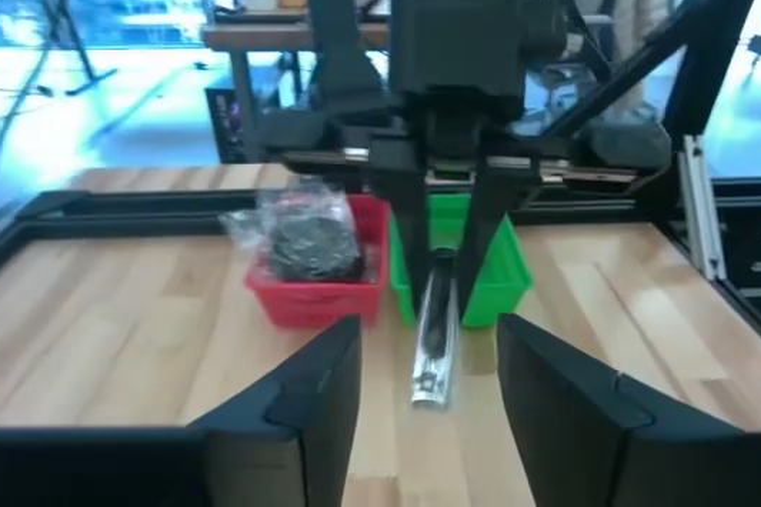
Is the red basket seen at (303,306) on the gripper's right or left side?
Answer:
Left, no doubt.
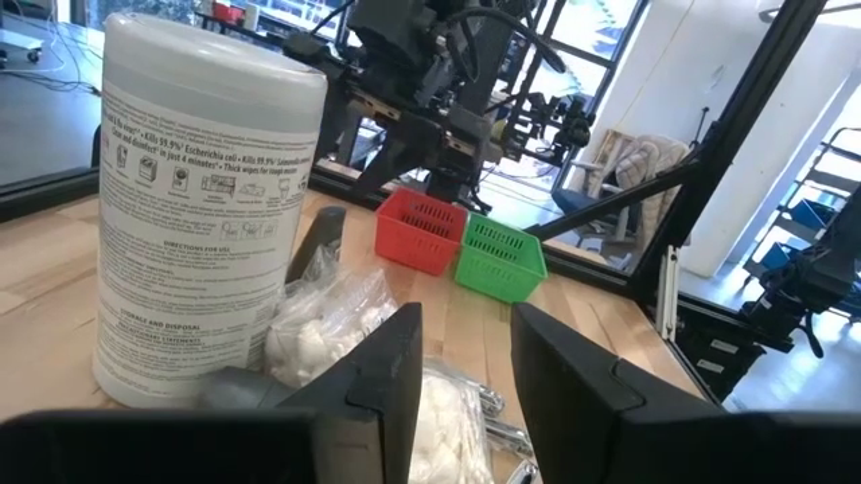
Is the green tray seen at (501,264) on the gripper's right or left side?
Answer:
Right, no doubt.
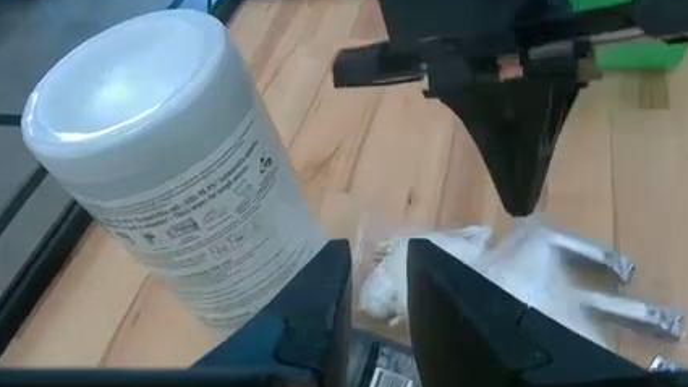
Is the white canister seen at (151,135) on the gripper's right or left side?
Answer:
Left, no doubt.
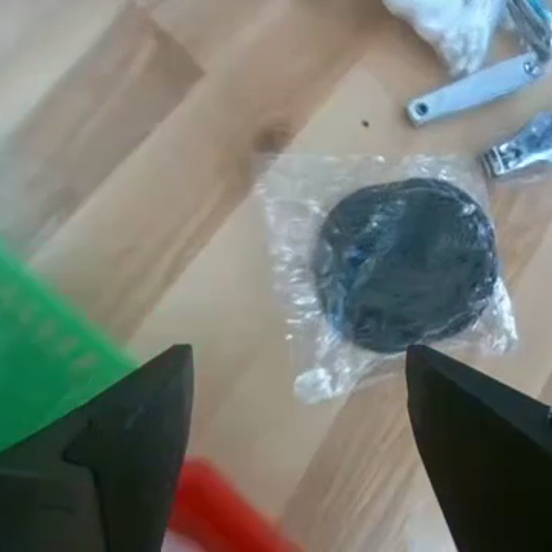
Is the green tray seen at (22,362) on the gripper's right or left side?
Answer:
Left, no doubt.
